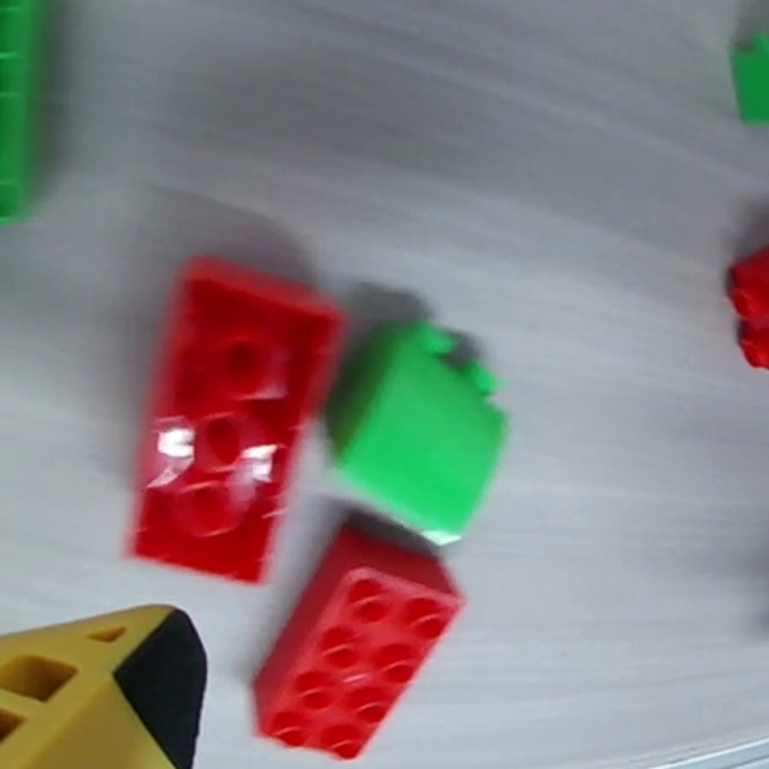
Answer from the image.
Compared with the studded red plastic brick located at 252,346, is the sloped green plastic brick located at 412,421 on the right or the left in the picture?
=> right
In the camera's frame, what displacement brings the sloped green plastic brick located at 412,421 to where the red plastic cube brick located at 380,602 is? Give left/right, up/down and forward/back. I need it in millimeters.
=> 10mm left; 46mm down; 19mm forward
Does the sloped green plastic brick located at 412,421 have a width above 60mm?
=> no
